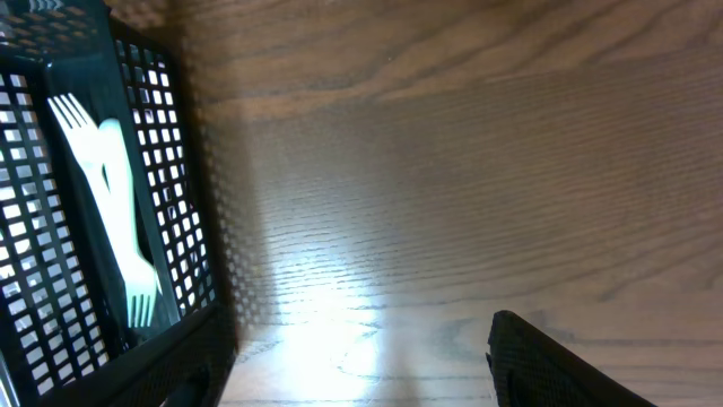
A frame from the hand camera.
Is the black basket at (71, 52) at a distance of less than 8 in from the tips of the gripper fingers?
no

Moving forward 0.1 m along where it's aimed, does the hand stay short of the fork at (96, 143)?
yes

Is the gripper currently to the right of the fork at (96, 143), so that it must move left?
yes

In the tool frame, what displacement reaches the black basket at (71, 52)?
8.0 in to the left, 2.4 in up, 8.1 in forward

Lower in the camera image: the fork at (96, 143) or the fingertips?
the fingertips

